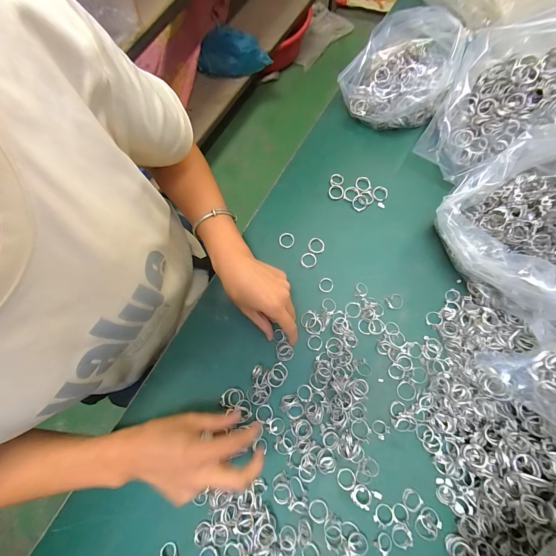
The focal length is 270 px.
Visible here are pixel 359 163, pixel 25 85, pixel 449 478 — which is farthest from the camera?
pixel 359 163

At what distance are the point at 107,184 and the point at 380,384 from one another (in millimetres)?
362

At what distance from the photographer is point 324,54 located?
1303 mm

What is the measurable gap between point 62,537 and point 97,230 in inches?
14.65

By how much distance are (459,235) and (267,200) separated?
25.4 cm

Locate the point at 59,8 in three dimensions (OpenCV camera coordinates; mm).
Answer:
(-123, -152, 151)

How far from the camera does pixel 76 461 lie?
25.6 centimetres

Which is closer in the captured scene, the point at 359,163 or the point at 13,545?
the point at 359,163

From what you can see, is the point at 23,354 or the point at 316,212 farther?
the point at 316,212

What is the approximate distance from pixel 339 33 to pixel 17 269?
5.562 feet

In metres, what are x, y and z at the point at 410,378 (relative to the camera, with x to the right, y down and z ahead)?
(0.169, 0.128, 0.341)

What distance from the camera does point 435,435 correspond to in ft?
1.050

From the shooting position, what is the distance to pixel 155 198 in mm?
245

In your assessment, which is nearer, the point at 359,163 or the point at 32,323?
the point at 32,323

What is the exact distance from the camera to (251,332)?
0.362 meters

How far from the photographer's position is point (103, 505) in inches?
12.85

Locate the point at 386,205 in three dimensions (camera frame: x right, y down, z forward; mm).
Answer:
(163, -108, 400)

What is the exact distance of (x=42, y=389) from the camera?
20.0 cm

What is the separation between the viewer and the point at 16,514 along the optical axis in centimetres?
97.0

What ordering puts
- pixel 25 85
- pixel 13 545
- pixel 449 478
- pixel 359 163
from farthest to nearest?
pixel 13 545
pixel 359 163
pixel 449 478
pixel 25 85

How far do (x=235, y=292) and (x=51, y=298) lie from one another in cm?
16.8

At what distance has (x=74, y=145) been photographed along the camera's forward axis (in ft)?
0.576

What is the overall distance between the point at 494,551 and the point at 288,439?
23.9 centimetres
